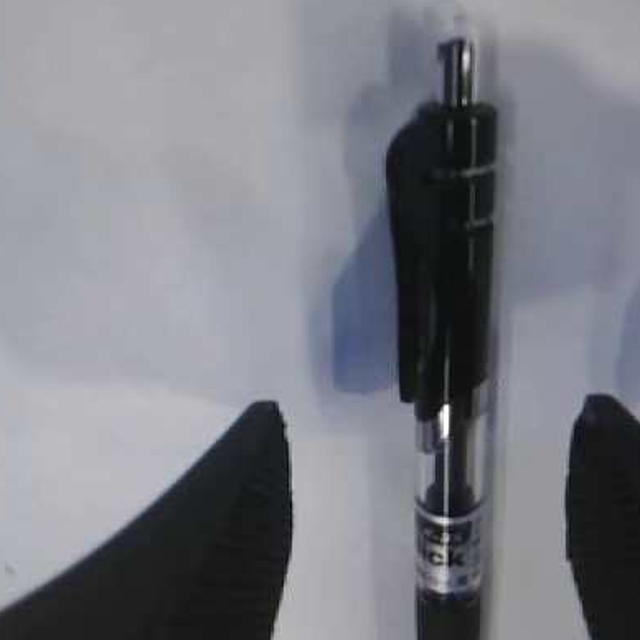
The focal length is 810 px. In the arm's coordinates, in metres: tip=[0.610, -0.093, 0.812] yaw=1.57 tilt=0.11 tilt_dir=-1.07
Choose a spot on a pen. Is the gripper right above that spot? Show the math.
Pen: at (449, 383)
Spot straight below the gripper: (423, 404)
Gap right in the image ≈ 0.004 m
Gap up in the image ≈ 0.004 m
Image right, in the arm's axes = (cos(yaw), sin(yaw)) = (cos(1.57), sin(1.57)) = (0.001, 1.000)
Image up, in the arm's axes = (-sin(yaw), cos(yaw)) = (-1.000, 0.001)
Move = gap right * image right + gap up * image up = 0.004 * (0.001, 1.000) + 0.004 * (-1.000, 0.001) = (-0.004, 0.004) m
Goal = tip + move = (0.610, -0.093) + (-0.004, 0.004) = (0.606, -0.089) m
Length of the move = sqrt((-0.004)^2 + 0.004^2) = 0.006 m
Lined up (within 0.02 m)? 0.006 < 0.02, so yes
